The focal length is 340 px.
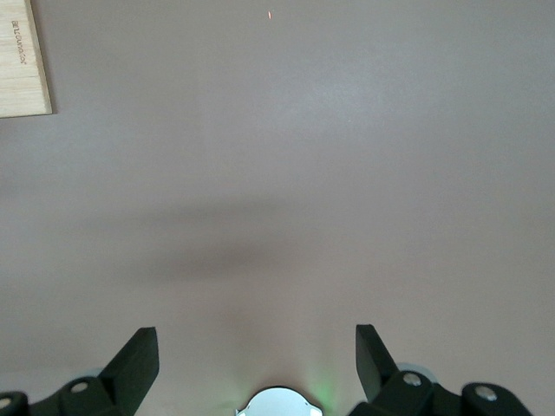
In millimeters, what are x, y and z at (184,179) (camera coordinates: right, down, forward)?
(-182, -56, 638)

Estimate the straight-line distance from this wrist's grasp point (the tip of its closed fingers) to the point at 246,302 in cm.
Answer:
54.1

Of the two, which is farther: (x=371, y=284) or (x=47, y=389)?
(x=47, y=389)

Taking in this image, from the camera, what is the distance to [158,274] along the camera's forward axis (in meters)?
0.68

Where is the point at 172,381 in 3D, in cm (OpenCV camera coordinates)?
(-23.5, 37.7, 72.7)

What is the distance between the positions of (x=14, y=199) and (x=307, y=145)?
0.58m

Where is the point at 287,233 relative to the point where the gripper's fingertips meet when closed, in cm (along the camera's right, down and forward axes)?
(2.6, -1.3, 49.0)

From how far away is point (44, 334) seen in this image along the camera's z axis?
710 mm

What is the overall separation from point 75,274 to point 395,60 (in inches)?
29.22

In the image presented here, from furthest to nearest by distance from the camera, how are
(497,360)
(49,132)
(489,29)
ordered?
(497,360), (49,132), (489,29)

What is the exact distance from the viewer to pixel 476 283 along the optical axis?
26.15 inches

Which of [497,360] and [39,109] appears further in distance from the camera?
[497,360]

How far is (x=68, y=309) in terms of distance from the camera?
27.46 inches

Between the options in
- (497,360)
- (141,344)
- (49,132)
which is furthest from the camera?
(497,360)

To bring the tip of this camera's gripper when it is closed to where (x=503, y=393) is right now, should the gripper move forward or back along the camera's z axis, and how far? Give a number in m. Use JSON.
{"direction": "back", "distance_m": 0.070}

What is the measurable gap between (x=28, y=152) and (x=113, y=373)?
0.69 m

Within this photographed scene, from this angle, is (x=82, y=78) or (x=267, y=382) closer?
(x=82, y=78)

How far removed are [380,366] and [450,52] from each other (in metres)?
0.63

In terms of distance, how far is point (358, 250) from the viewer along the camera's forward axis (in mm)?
658

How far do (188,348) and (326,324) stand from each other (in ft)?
0.97

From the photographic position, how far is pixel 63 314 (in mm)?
700

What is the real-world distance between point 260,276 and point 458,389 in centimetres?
49.1

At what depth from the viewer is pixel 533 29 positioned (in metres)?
0.57

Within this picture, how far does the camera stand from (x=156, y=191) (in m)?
0.64

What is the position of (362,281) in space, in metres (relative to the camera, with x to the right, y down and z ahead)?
(0.166, 0.144, 0.670)

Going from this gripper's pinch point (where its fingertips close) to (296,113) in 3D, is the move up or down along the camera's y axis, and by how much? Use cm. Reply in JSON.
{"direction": "up", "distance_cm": 23.5}

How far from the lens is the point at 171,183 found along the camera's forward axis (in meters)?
0.64
